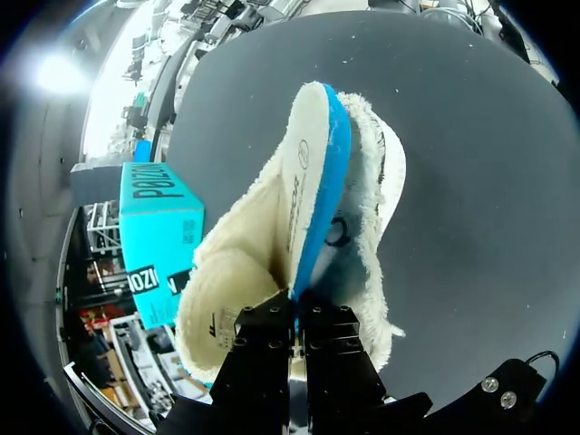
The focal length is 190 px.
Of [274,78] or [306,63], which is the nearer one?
[306,63]

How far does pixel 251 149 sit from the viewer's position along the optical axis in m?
0.226

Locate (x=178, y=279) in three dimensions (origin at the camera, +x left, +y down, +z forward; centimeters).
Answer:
(22.9, 11.2, 31.4)

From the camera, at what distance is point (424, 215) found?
0.116 meters

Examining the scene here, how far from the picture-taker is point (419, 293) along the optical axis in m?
0.120

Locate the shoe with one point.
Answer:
(376, 181)

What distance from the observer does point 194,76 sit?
0.396m

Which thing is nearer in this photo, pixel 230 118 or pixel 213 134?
pixel 230 118

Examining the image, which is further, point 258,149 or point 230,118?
point 230,118

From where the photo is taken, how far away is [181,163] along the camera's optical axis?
39.9 centimetres

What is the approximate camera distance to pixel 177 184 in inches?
14.05

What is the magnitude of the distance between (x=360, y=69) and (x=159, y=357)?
231.5 centimetres

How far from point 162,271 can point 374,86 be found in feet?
1.325

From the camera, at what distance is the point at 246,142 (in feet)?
0.760

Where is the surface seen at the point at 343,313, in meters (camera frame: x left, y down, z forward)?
(-0.024, 0.044, 0.084)

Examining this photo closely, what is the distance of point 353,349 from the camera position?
6.2 cm

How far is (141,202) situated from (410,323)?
1.250 ft

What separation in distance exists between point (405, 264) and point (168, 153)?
0.668m
